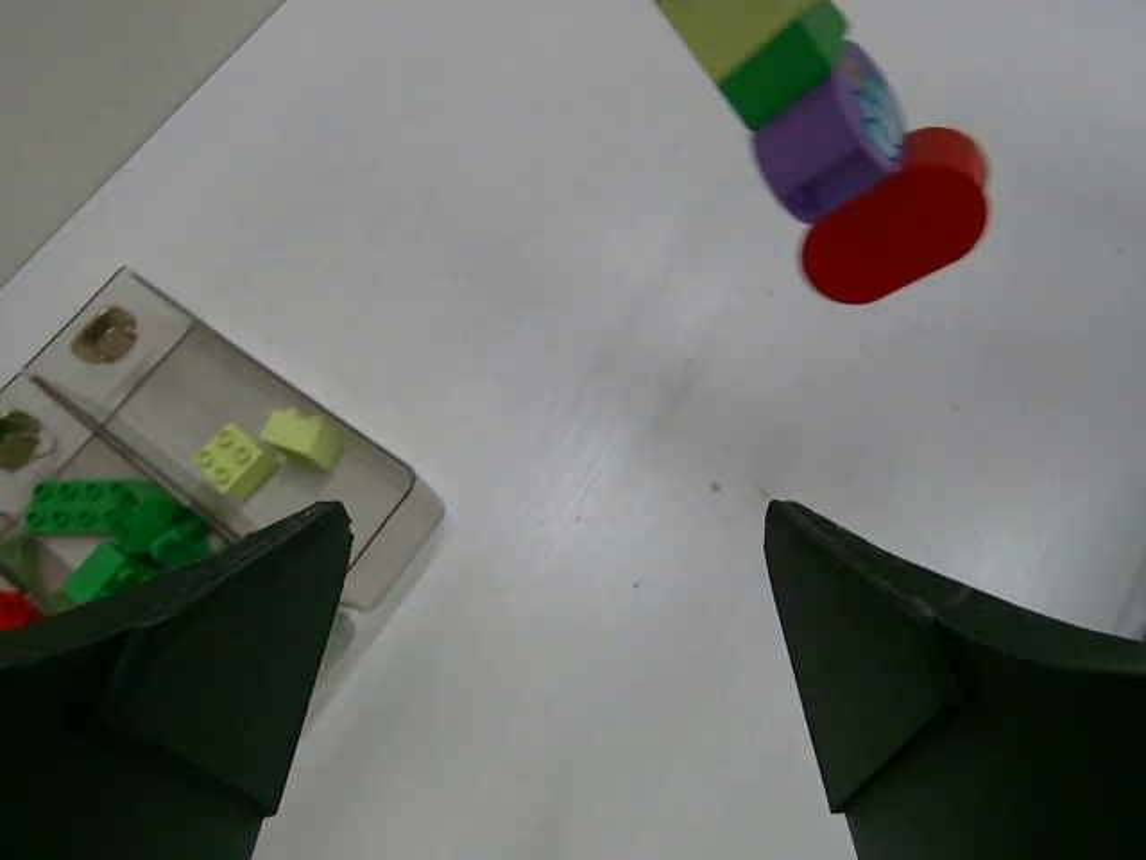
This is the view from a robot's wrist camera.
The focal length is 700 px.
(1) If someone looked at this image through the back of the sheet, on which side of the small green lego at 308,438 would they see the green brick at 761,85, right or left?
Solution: Left
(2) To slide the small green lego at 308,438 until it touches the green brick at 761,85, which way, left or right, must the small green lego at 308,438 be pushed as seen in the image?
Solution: Right
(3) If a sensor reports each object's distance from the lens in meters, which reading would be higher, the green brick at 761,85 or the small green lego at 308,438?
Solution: The small green lego
